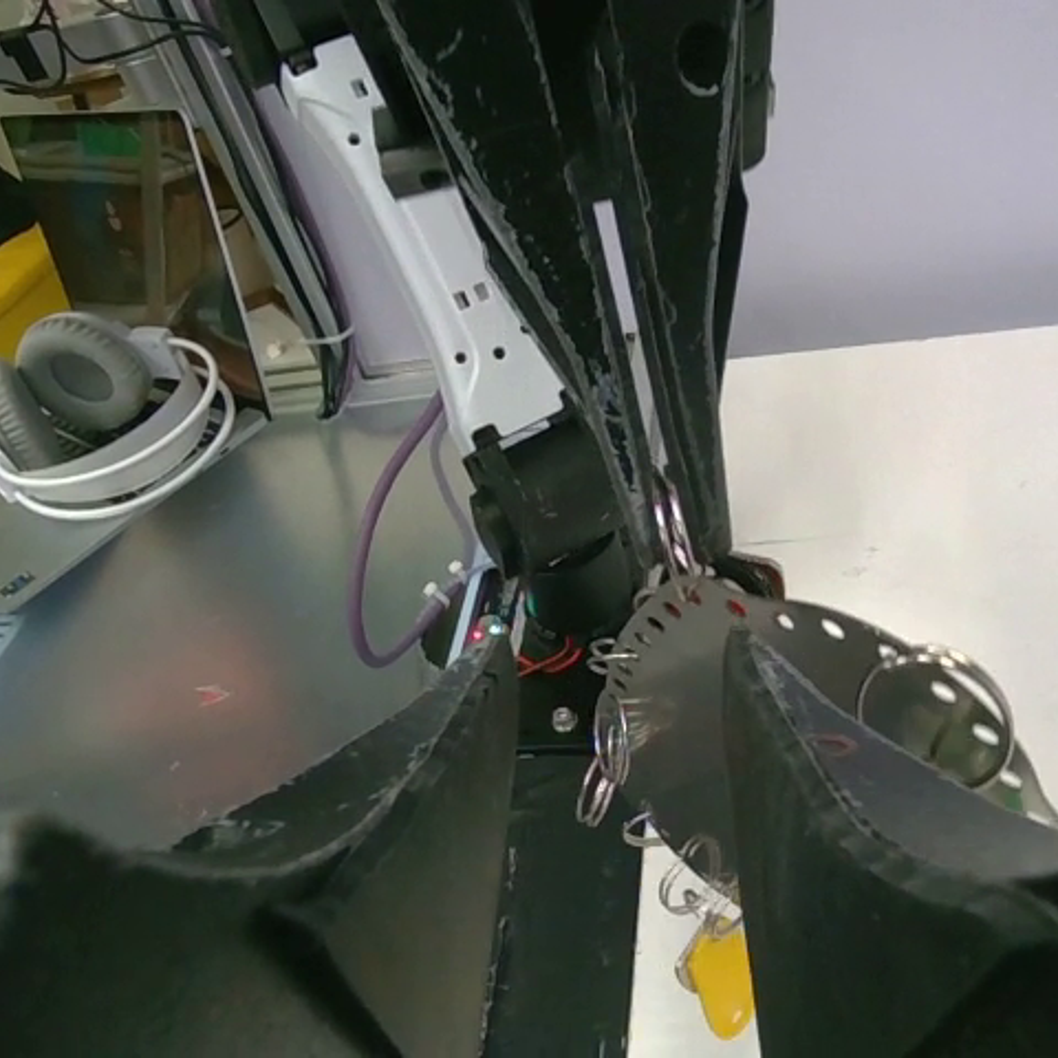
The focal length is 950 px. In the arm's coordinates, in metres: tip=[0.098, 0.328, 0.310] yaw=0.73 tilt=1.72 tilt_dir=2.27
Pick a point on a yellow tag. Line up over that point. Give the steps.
Yellow tag: pixel (719, 981)
Where the gripper would land: (633, 696)
Offset right in the image: about -0.017 m (as if seen from straight overhead; perspective puts the point's pixel right of the landing spot)
Offset up in the image: about 0.070 m (as if seen from straight overhead; perspective puts the point's pixel below the landing spot)
Image right, in the arm's axes = (cos(yaw), sin(yaw)) = (cos(0.73), sin(0.73)) = (0.745, 0.667)
Image up, in the arm's axes = (-sin(yaw), cos(yaw)) = (-0.667, 0.745)
Move = offset right * image right + offset up * image up = -0.017 * (0.745, 0.667) + 0.070 * (-0.667, 0.745) = (-0.059, 0.041) m
Target = tip + move = (0.098, 0.328) + (-0.059, 0.041) = (0.039, 0.369) m
Length of the move = sqrt((-0.059)^2 + 0.041^2) = 0.072 m
Lined up before moving (within 0.02 m)? 0.072 >= 0.02, so no
